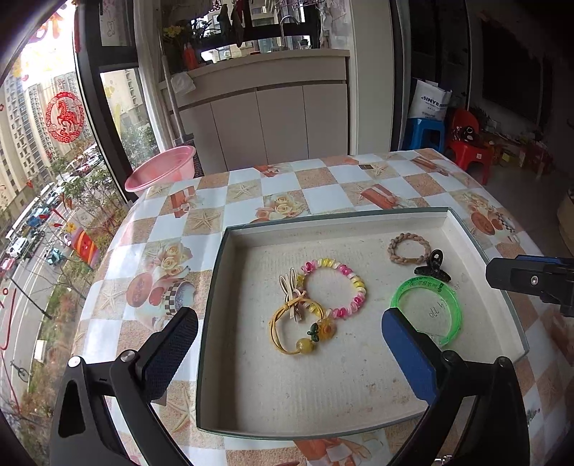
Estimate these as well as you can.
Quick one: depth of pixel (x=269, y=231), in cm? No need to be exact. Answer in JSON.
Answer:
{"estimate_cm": 25}
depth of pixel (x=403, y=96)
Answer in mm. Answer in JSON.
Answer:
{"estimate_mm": 1035}
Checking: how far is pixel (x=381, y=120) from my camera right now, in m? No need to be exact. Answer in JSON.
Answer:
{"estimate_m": 1.18}
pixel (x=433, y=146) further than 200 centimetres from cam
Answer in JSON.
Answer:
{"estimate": false}
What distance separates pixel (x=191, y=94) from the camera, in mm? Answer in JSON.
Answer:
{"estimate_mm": 1013}
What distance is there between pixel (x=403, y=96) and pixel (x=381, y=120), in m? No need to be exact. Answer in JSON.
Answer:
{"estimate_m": 0.24}
